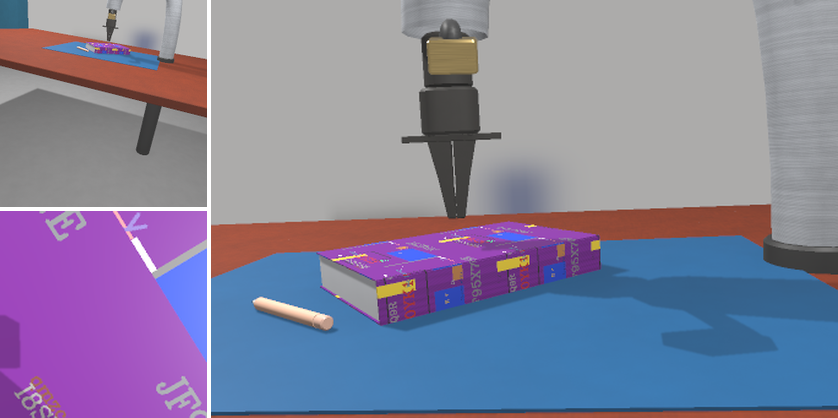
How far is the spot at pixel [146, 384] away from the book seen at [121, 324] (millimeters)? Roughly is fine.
19 millimeters
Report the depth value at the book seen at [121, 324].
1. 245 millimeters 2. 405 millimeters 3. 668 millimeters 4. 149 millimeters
4
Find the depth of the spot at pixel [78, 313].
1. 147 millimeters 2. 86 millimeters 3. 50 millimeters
1
